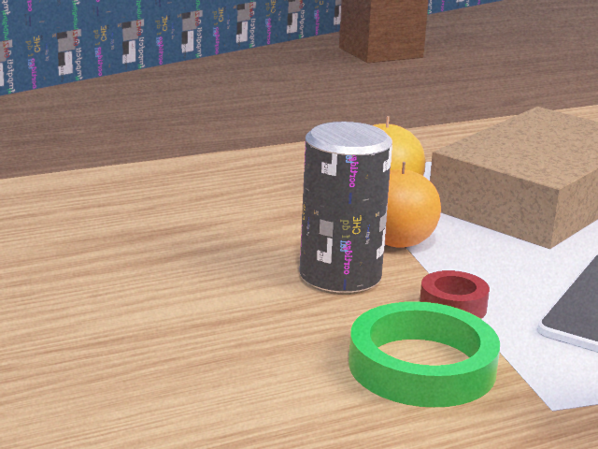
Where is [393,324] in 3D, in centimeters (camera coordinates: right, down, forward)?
(6.8, 7.1, 80.1)

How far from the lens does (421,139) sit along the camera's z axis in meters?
1.215

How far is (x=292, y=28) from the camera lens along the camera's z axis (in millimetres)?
4125

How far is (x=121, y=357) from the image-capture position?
0.772m

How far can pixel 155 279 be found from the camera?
0.883m

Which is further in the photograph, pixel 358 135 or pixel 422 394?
pixel 358 135

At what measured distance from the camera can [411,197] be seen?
919 mm

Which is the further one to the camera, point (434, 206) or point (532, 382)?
point (434, 206)

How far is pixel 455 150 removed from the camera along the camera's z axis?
1.019m

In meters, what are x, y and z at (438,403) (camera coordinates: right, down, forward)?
(0.091, 0.117, 0.729)

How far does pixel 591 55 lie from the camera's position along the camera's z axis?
162.00 inches

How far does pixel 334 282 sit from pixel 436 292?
0.262 feet

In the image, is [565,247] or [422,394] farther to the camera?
[565,247]

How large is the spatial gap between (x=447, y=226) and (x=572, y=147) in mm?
148

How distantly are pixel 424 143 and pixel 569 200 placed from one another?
0.879 ft

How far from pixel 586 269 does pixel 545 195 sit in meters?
0.078

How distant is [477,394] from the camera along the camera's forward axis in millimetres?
740
